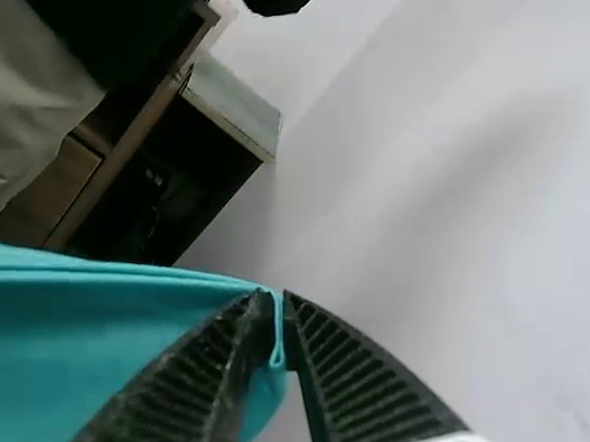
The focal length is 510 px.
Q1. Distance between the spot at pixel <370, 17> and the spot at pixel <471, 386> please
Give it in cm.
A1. about 96 cm

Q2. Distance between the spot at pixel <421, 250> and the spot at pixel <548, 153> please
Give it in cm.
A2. about 24 cm

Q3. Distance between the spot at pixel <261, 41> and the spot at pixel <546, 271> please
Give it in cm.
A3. about 102 cm

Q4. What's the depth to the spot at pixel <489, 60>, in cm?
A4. about 91 cm

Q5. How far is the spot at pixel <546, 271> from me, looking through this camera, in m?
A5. about 0.65 m

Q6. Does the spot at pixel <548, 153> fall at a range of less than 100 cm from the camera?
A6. yes

